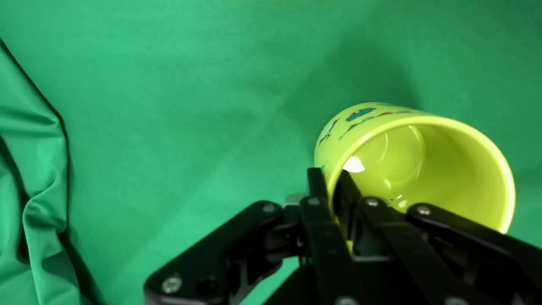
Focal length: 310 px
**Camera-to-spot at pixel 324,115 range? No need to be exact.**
The camera is 23 cm from the spot at pixel 324,115.

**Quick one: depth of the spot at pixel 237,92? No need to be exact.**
The depth is 24 cm.

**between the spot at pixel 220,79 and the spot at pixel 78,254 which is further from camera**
The spot at pixel 78,254 is deeper.

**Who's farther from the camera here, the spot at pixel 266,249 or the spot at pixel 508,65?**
the spot at pixel 508,65

